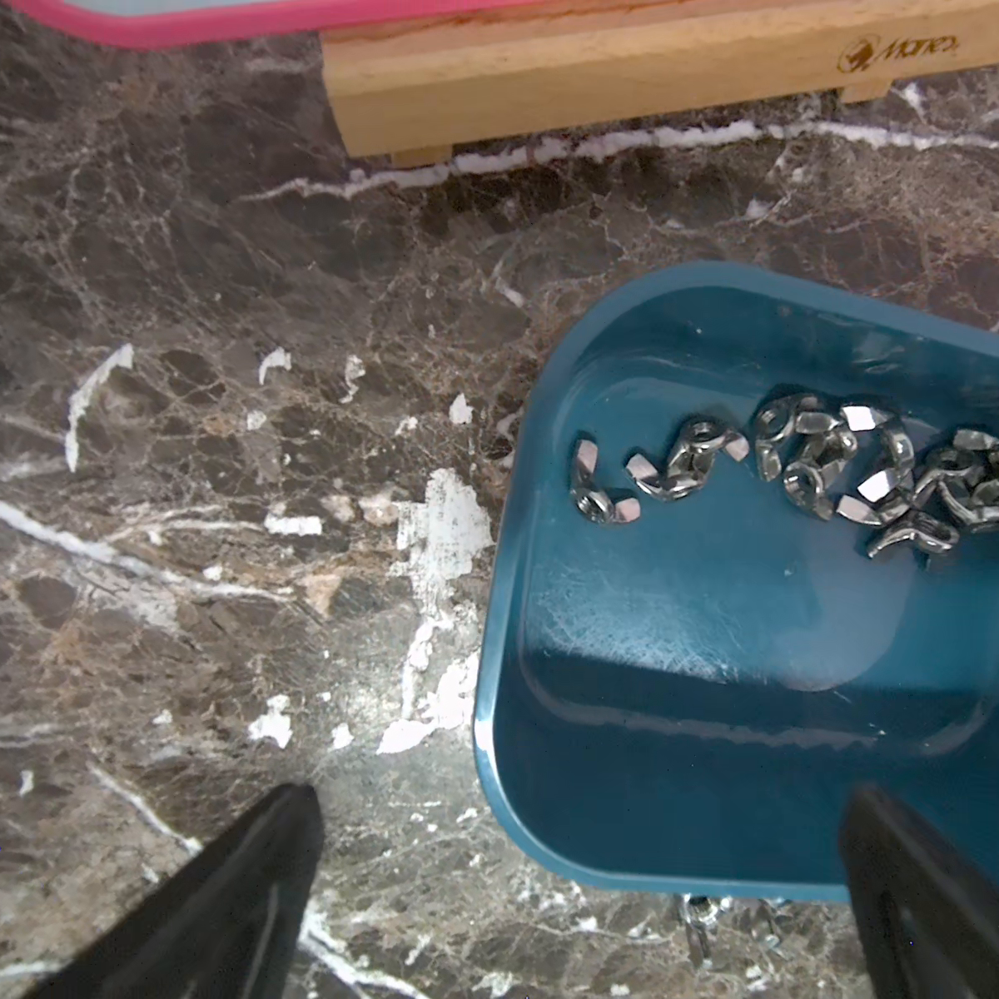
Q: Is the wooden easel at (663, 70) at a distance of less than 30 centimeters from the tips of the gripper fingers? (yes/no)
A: yes
